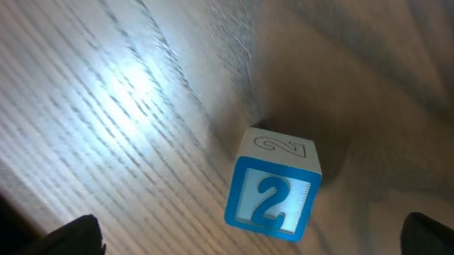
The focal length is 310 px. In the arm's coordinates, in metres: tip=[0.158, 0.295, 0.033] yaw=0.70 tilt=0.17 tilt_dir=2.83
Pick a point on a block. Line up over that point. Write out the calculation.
Block: pixel (278, 172)
Spot straight below the gripper: (250, 210)
Error right in the image ≈ 0.010 m
Error up in the image ≈ 0.015 m
Image right, in the arm's axes = (cos(yaw), sin(yaw)) = (cos(0.70), sin(0.70)) = (0.765, 0.644)
Image up, in the arm's axes = (-sin(yaw), cos(yaw)) = (-0.644, 0.765)
Move = error right · image right + error up · image up = 0.010 · (0.765, 0.644) + 0.015 · (-0.644, 0.765) = (-0.002, 0.018) m
Target = tip + move = (0.158, 0.295) + (-0.002, 0.018) = (0.156, 0.313) m
Length of the move = √((-0.002)² + 0.018²) = 0.018 m
Lined up already (within 0.02 m)? 0.018 < 0.02, so yes
